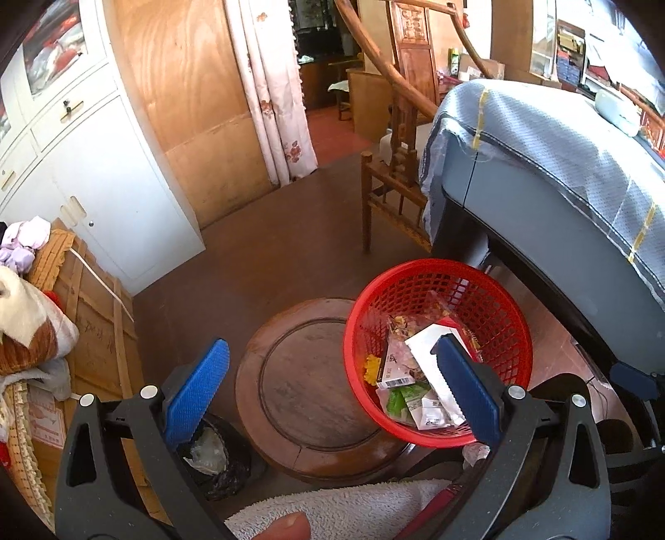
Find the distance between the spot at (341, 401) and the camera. 36.4 cm
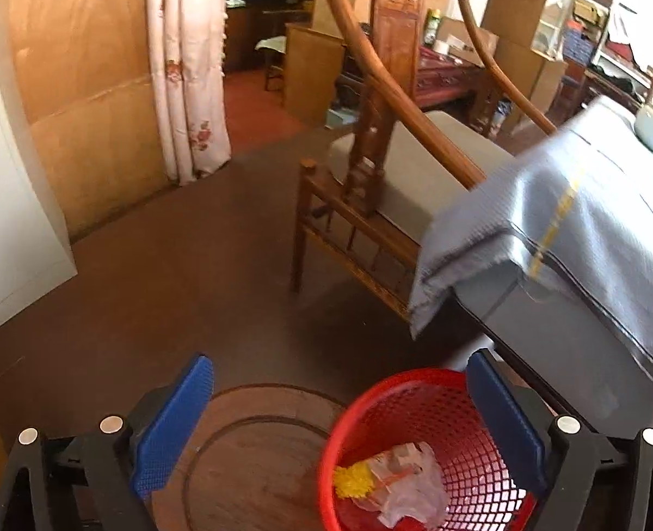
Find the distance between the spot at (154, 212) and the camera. 120.5 cm
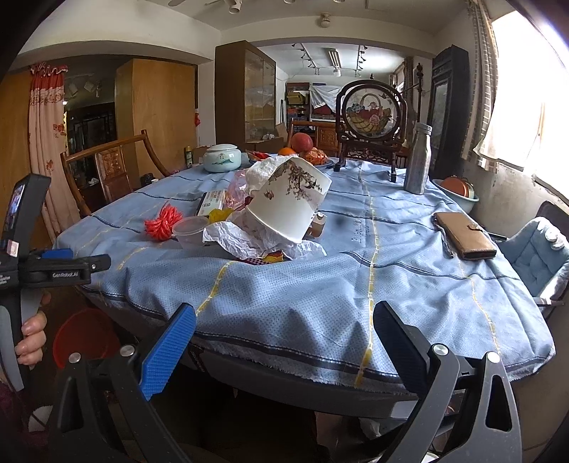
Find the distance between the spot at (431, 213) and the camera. 42.7 cm
